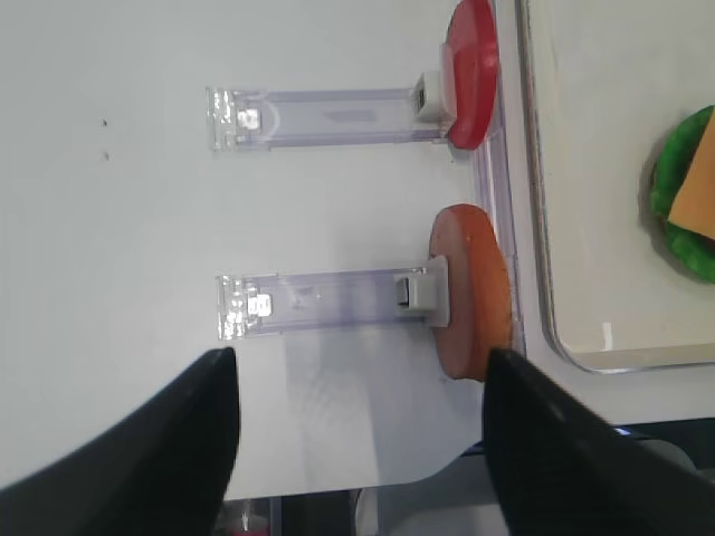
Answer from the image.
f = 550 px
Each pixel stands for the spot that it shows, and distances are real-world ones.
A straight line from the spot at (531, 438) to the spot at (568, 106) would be 32.0cm long.
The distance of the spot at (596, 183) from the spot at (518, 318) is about 10.5cm.
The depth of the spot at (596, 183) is 36.4cm.
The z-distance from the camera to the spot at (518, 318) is 34.8cm.
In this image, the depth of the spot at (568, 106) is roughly 36.7cm.
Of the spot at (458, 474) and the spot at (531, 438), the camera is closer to the spot at (531, 438).
